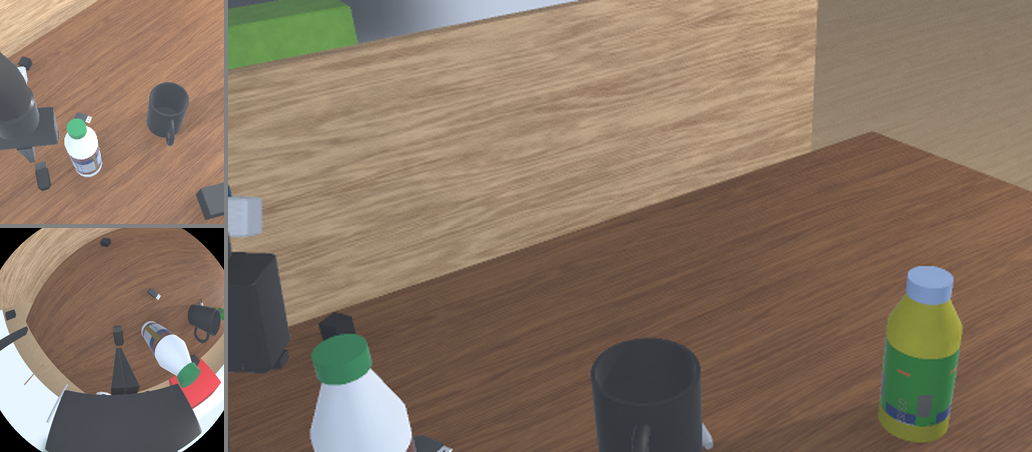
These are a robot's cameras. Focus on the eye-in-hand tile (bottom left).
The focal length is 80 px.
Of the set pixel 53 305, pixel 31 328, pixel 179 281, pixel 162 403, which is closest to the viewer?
pixel 162 403

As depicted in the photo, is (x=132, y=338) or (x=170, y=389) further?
(x=132, y=338)

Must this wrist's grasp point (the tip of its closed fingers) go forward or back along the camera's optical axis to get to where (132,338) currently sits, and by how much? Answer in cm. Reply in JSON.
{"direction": "forward", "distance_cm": 8.9}

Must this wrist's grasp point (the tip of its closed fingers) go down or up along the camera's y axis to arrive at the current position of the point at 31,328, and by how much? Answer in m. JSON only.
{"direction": "up", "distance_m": 0.072}

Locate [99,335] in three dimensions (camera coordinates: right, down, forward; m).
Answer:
(-0.034, -0.013, 0.229)

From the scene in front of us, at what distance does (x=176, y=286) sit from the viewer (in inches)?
5.67

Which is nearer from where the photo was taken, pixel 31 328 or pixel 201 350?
pixel 201 350

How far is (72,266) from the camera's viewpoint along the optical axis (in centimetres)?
14.9

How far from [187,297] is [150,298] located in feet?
0.441

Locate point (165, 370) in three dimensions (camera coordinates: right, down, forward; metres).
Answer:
(0.209, 0.119, 0.262)

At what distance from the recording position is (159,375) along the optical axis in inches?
10.80

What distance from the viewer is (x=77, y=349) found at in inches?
10.19

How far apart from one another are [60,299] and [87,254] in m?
0.154

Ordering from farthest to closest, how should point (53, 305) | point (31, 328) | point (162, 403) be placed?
point (31, 328) > point (53, 305) > point (162, 403)

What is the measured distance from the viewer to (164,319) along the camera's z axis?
0.190 metres

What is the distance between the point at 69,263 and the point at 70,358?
32.7 cm

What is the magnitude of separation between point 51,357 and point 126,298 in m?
0.382

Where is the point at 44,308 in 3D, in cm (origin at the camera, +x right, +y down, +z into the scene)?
(-23.9, -11.3, 20.7)

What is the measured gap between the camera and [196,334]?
159 mm

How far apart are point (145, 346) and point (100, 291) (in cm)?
19.6

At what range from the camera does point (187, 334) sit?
0.638ft

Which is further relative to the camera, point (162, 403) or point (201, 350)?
point (201, 350)

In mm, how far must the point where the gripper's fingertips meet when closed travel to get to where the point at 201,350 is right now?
394

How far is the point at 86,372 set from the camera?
11.86 inches

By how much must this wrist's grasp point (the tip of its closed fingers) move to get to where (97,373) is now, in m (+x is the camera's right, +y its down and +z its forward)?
(-0.066, 0.111, 0.161)

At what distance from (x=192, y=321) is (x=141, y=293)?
0.588 feet

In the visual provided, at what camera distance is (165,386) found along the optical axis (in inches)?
62.31
